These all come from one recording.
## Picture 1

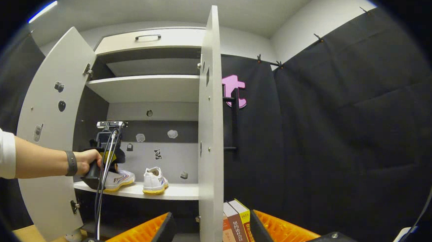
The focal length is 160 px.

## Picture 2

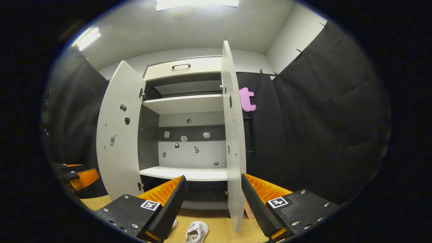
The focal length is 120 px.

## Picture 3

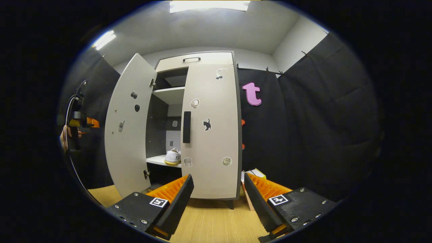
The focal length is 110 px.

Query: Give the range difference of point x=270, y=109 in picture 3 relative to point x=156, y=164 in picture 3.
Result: 14.0 inches
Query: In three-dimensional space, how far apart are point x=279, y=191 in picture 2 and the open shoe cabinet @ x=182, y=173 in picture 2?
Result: 23.8 inches
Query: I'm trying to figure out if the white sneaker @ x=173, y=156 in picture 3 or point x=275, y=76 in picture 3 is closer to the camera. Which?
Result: the white sneaker @ x=173, y=156 in picture 3
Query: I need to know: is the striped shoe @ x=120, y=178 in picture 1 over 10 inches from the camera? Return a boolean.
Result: true
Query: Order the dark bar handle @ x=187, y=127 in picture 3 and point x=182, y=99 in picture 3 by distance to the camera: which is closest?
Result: the dark bar handle @ x=187, y=127 in picture 3
